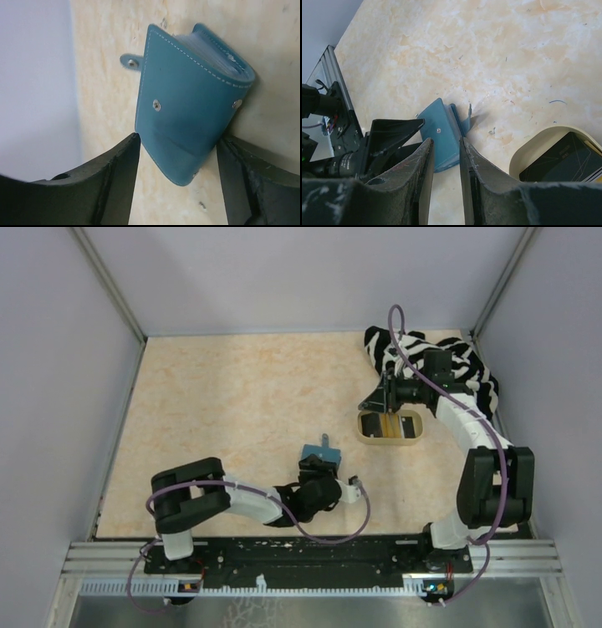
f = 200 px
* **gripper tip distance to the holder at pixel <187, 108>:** 0.032 m
